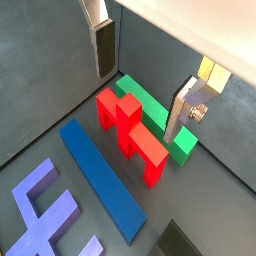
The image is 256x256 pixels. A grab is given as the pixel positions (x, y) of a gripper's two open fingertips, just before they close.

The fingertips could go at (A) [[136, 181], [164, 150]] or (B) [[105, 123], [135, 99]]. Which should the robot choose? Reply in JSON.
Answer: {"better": "B", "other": "off_balance"}

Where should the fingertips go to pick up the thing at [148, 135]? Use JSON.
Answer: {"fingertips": [[113, 129], [143, 111]]}

